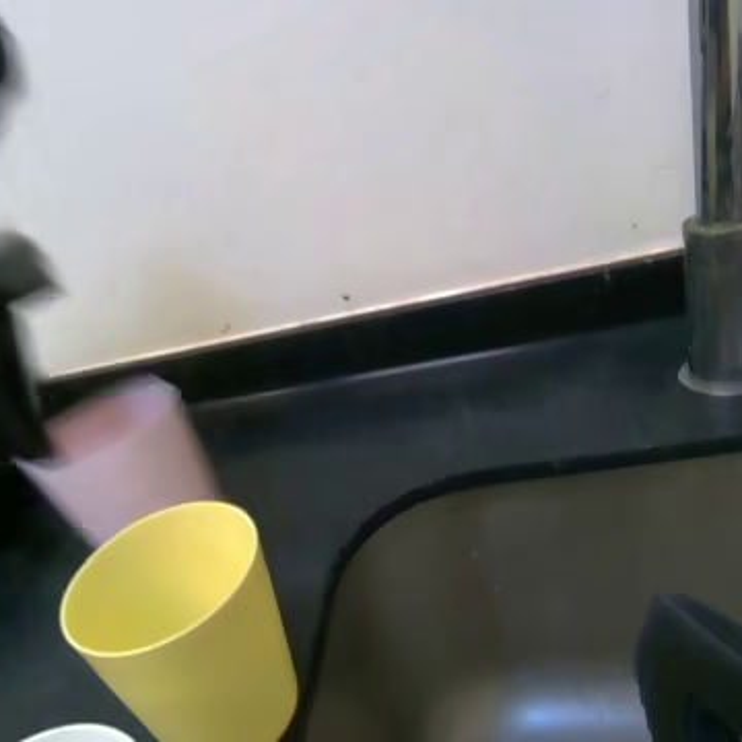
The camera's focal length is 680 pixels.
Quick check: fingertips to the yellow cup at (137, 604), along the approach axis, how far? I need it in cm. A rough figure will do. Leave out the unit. 13
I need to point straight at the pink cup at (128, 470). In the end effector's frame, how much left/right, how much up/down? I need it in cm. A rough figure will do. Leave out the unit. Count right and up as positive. (-9, -11)
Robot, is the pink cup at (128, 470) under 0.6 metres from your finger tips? yes
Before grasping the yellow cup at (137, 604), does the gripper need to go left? yes
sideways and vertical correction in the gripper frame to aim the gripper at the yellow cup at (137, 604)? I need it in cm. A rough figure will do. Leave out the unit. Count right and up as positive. (-7, -13)
